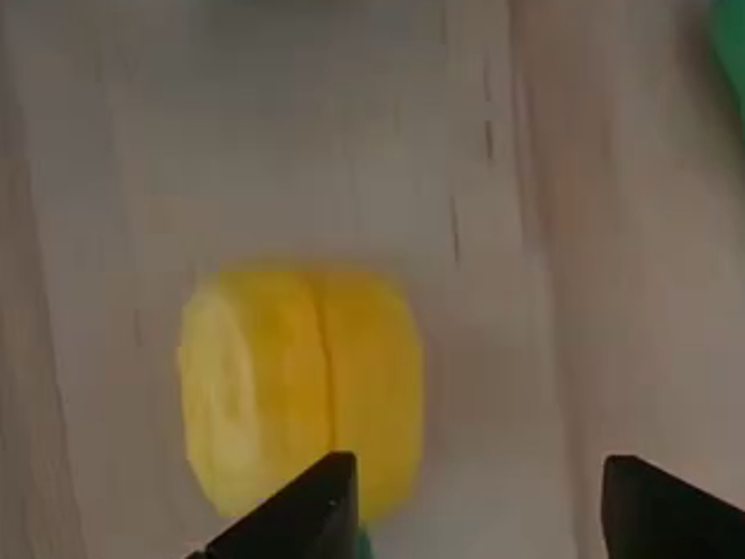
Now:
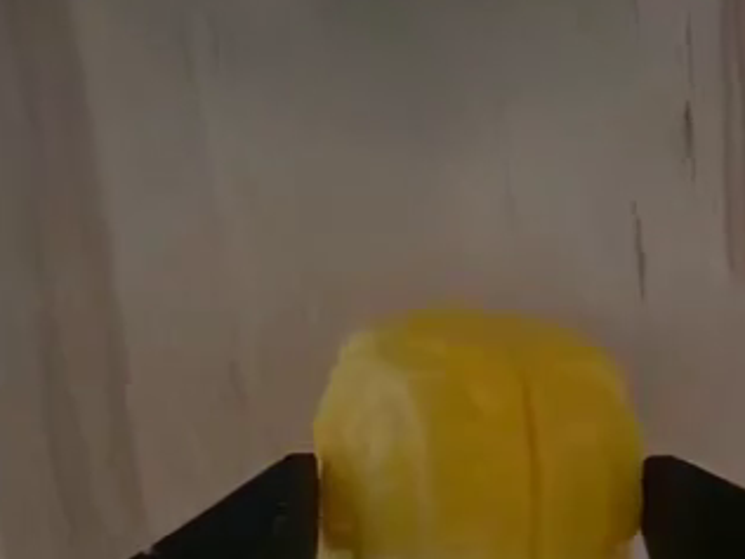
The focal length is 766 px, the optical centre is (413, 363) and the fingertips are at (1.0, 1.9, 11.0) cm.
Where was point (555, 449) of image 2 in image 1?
[346, 356]
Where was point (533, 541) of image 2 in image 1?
[333, 425]
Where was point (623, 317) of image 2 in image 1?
[447, 284]
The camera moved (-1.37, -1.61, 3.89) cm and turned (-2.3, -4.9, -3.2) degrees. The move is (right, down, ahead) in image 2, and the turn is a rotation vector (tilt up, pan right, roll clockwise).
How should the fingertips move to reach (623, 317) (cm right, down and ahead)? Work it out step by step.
In image 1: (447, 284)
Lens distortion: small
Corrected for the turn = (447, 284) rotated by (2.3, 4.9, 3.2) degrees = (519, 256)
Parallax in x = 519 - 623 = -104 px
Pixels from centre = 519 - 413 = 106 px
Depth = (focal length * move right - pixels from centre * move ahead) / parallax = (766 * (-1.37) - 106 * 3.89) / (-104) = (-1049.42 - 412.34) / (-104) = -1461.76 / (-104) = 14.1 cm
Right of the camera = (x - centre x) * depth / focal length = (623 - 413) * 14.1 / 766 = 3.9 cm
Down from the camera = (y - centre y) * depth / focal length = (317 - 363) * 14.1 / 766 = -0.8 cm
From the fingertips = (right, down, depth) - fingertips = (3.9, -0.8, 14.1) - (1.0, 1.9, 11.0) = (2.9, -2.7, 3.1) cm
Between the fingers? no
